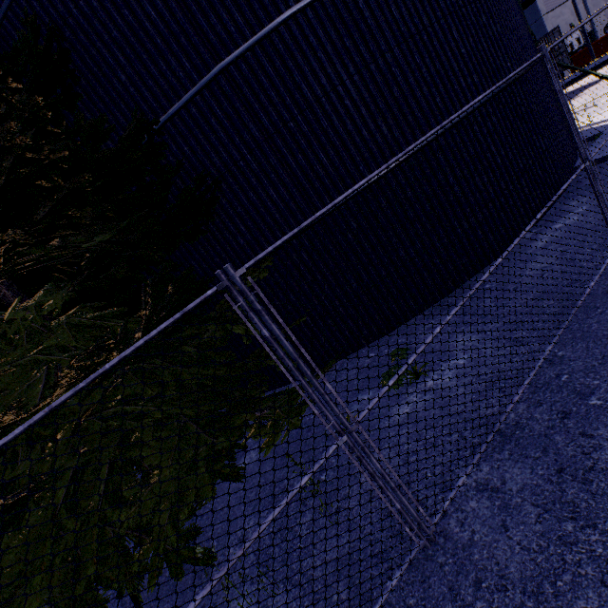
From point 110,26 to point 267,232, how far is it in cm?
437

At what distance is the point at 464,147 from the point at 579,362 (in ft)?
15.6

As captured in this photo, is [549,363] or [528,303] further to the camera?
[528,303]

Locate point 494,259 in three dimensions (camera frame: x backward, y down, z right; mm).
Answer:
(-6691, -972, 4193)

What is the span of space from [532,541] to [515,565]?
24 cm

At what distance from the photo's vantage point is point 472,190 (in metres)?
6.37

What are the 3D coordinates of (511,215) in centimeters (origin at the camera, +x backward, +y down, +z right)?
(-673, -197, 460)

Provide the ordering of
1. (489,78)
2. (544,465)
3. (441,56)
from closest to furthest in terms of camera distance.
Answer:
(544,465), (441,56), (489,78)

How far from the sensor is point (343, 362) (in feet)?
22.6

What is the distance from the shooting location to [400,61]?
5695mm

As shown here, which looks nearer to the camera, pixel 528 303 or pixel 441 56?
pixel 528 303

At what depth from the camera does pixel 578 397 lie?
126 inches

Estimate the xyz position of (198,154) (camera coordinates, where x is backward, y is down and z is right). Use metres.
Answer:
(-5.86, -2.89, -2.04)

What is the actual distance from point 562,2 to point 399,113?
3528 centimetres

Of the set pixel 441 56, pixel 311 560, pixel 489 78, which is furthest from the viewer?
pixel 489 78

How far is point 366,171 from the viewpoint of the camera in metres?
5.92

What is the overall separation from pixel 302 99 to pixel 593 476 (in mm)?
6495

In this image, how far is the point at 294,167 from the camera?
230 inches

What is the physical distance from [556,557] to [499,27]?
9.36 meters

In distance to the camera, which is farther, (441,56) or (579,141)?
(441,56)

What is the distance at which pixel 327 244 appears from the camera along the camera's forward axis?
6234 millimetres

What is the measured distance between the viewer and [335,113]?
18.5 feet

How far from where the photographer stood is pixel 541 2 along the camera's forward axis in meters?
23.7
